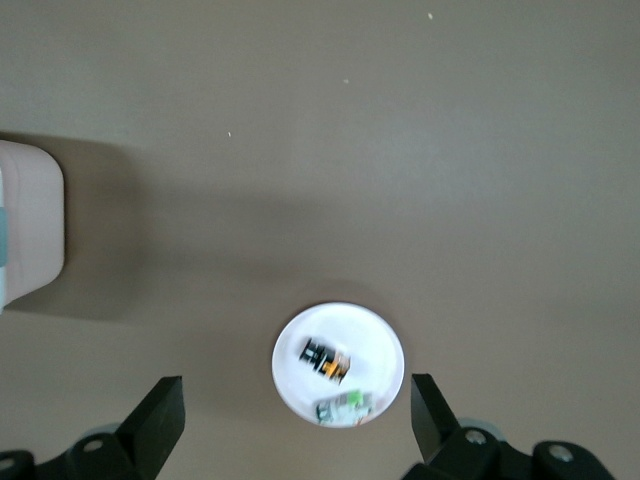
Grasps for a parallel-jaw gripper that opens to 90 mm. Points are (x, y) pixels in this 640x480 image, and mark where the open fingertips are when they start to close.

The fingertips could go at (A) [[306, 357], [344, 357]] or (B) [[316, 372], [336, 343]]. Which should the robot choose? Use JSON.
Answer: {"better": "B", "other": "too_narrow"}

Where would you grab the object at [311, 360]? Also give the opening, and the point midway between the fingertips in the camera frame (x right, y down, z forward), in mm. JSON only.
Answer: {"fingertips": [[324, 337], [328, 381]], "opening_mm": 67, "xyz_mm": [6, 167, 549]}

